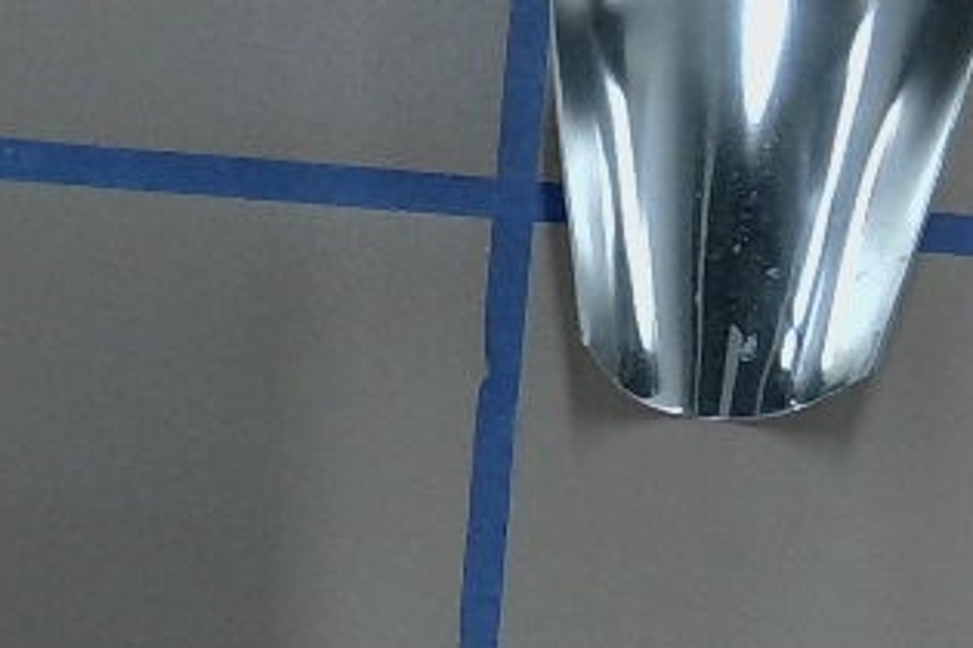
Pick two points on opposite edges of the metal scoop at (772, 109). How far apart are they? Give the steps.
Physical size ≈ 8.9 cm
Opposite edges: (560, 109), (959, 109)
Size in pixels = 959 - 560 = 399 px
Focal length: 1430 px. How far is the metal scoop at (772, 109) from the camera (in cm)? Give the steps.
Distance from the camera = focal length · physical size / size in pixels = 1430 · 8.9 / 399 = 31.9 cm
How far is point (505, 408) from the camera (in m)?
0.35
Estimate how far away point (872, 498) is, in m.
0.35
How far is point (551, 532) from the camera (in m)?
0.35
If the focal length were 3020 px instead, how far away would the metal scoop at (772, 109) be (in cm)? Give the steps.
Distance from the camera = focal length · physical size / size in pixels = 3020 · 8.9 / 399 = 67.4 cm
